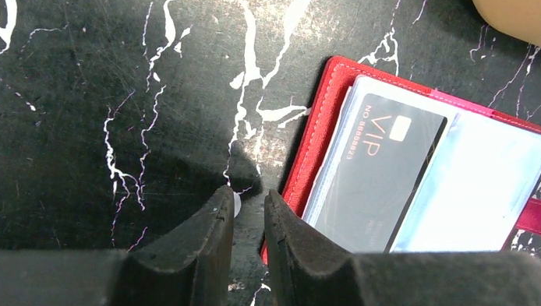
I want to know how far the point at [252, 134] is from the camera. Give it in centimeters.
~14.7cm.
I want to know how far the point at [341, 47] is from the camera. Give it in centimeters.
~14.7cm.
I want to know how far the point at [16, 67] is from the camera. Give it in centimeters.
~11.1cm.
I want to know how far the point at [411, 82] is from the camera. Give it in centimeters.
~16.3cm.
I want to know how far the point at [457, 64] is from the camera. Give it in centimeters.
~16.9cm.
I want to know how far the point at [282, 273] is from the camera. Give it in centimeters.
~7.6cm.
